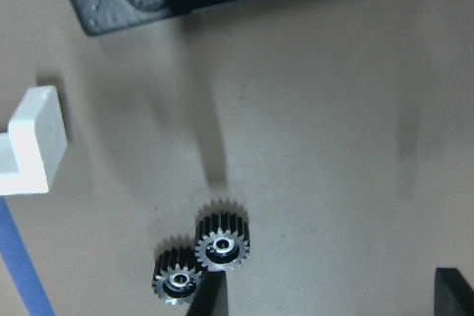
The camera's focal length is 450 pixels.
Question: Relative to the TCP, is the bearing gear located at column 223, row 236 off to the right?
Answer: nope

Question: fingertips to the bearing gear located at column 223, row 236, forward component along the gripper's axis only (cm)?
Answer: 1.8 cm

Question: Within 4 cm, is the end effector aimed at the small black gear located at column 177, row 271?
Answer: nope

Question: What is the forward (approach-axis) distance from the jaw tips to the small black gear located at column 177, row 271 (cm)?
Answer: 1.9 cm

